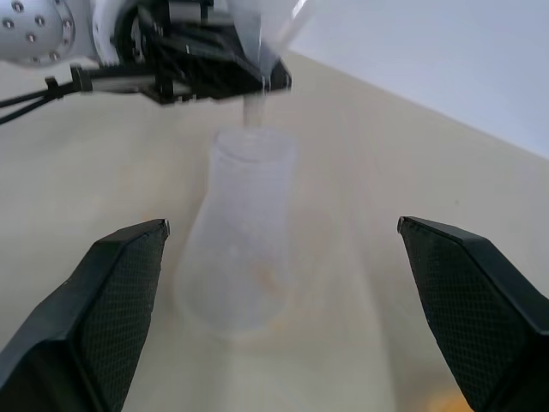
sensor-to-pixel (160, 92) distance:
7 inches
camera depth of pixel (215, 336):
8 inches
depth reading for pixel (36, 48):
8 inches
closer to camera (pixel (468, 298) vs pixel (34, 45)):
Pixel (468, 298)
